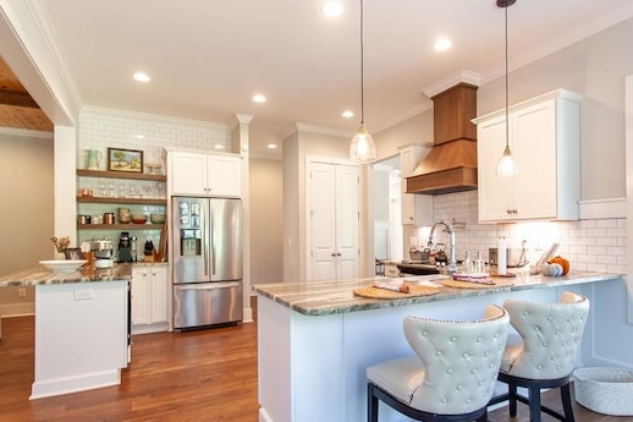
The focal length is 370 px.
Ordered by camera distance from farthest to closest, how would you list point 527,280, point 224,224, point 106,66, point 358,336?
point 224,224
point 106,66
point 527,280
point 358,336

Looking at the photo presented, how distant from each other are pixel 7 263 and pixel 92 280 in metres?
3.93

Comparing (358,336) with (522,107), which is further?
(522,107)

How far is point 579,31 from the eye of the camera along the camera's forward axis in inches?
120

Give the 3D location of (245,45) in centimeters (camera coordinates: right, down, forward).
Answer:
(-63, -148, 343)

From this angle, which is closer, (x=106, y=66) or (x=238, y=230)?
(x=106, y=66)

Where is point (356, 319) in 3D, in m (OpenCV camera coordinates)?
(0.23, 0.62, 2.05)

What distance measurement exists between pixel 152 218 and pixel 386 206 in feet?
14.3

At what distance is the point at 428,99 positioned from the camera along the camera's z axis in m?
4.55

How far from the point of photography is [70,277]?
3.03 metres

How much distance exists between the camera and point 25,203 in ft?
19.1

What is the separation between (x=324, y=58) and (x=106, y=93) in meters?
2.72

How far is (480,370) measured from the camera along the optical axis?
4.82 ft

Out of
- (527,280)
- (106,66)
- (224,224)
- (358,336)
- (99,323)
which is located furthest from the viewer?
(224,224)

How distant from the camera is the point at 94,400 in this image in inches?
109

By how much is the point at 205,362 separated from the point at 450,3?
12.2 feet

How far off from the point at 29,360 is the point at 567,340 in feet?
15.2

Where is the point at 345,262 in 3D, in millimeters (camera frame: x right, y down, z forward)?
(465, 822, 5767)

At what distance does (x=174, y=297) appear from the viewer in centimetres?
476

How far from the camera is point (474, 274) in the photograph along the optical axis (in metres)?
2.53

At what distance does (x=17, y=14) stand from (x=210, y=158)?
266 centimetres

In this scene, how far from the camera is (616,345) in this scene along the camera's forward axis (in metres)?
2.78

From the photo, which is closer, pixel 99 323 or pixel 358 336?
pixel 358 336
